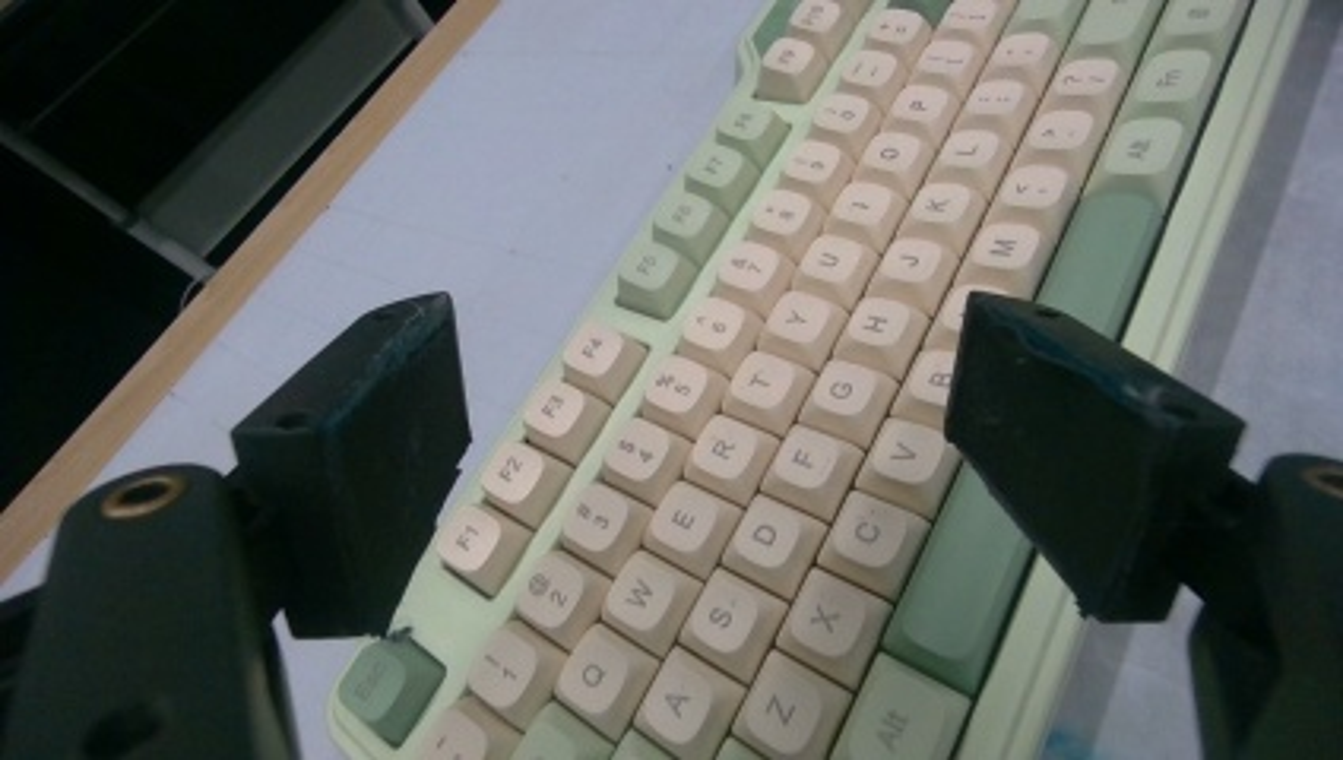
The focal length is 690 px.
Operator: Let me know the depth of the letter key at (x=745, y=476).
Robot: Estimated at 156 millimeters.
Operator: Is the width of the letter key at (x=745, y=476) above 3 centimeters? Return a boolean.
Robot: false
